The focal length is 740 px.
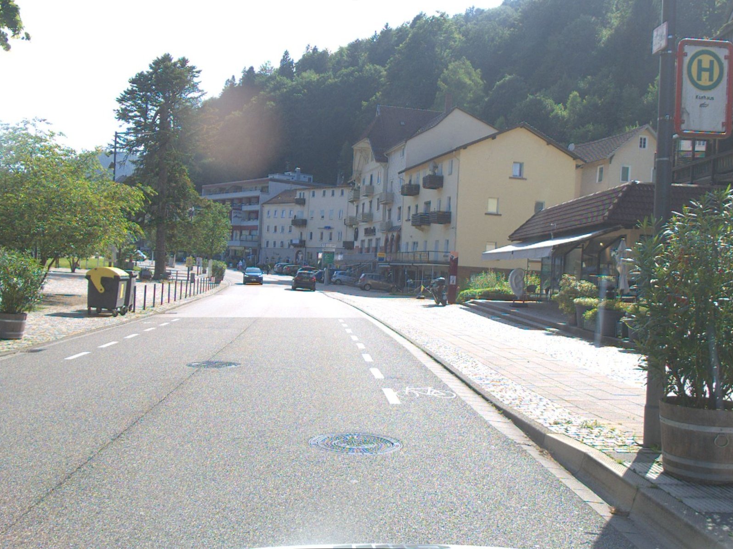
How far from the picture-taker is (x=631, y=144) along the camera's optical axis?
7183 centimetres

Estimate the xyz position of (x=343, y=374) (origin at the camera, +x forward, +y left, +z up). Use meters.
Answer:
(11.06, 0.34, -1.43)

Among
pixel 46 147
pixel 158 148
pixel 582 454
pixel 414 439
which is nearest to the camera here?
pixel 582 454

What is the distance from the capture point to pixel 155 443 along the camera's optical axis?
21.6 feet

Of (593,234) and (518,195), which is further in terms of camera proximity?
(518,195)

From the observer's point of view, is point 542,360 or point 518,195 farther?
point 518,195

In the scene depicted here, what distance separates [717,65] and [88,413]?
6.81 metres

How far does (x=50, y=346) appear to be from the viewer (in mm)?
14524

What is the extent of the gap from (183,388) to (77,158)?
20.7 meters

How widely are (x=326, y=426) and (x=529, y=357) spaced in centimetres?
752

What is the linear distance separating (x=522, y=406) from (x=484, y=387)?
4.76ft

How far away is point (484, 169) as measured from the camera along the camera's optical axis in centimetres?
6517

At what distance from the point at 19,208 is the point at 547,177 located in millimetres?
51846

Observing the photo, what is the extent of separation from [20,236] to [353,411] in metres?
20.9

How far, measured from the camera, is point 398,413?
824 centimetres

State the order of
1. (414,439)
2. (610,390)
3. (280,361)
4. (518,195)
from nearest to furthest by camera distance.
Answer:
(414,439) → (610,390) → (280,361) → (518,195)

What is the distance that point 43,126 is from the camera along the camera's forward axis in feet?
86.0

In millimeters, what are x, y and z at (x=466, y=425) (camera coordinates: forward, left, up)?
(7535, -1017, -1466)

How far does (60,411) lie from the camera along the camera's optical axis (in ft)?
25.7

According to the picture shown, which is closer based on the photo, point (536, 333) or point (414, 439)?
point (414, 439)

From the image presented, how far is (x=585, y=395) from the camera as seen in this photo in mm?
9497

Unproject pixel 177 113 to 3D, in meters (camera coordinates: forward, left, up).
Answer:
(54.87, 14.06, 11.48)

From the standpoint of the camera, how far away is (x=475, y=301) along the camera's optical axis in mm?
35402
